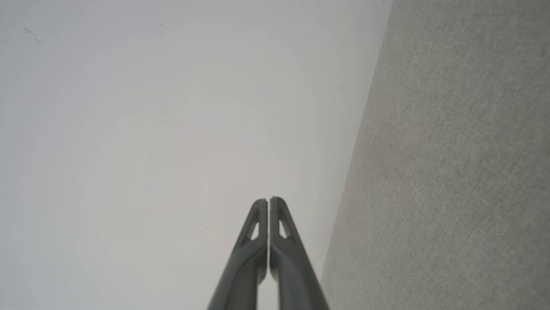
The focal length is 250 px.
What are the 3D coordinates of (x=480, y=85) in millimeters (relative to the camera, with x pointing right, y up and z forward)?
(135, 46, 169)

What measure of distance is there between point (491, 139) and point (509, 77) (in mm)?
37

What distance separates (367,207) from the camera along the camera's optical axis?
13.42 inches

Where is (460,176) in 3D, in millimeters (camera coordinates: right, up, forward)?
(131, -15, 182)

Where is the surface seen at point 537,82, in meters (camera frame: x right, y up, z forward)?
(0.137, 0.038, 0.132)

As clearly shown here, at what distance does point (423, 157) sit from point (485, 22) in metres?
0.105

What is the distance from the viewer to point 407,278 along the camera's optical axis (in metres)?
0.236

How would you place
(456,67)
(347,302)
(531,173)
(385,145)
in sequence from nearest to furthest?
(531,173), (456,67), (385,145), (347,302)

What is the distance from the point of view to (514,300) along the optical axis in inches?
5.46

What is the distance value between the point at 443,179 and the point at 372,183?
0.432 ft

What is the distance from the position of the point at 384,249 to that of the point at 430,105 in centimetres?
15.8

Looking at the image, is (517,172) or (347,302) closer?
(517,172)

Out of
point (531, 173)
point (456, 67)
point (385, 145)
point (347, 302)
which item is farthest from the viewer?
point (347, 302)

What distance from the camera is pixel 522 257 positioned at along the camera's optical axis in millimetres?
136

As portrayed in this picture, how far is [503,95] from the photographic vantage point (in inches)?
5.98

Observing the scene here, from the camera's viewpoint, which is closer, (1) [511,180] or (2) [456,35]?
(1) [511,180]

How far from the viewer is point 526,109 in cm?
13.8

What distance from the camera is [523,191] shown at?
137 mm

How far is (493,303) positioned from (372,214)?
0.171 m

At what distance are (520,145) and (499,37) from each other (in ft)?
0.225

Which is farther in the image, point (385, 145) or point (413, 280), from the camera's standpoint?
point (385, 145)

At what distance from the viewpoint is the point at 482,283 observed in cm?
15.9

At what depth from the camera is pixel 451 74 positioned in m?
0.197
